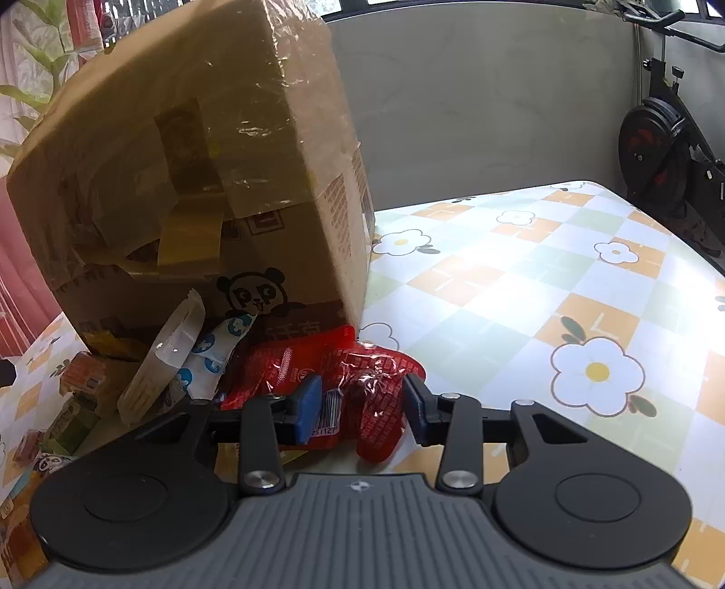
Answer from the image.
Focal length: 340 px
**Question:** Tell me the distance from the viewpoint to point (389,55). Measure in centimetres. Tell me briefly.
**Answer:** Estimated at 108.2 cm.

**Question:** What is the true 3D distance from the box @ (204,159) to the white-and-blue packet @ (213,358) (centimetres)? Tell me briefly.
**Answer:** approx 10.7 cm

**Question:** distance point (328,213) and the red snack packet @ (363,372)
Measure in centimetres. Tell me briefly.
**Answer:** 9.1 cm or so.

**Question:** What's the range from the camera to point (557,330) (centimetres)? Tell me briefly.
**Answer:** Point (557,330) sits about 18.0 cm away.

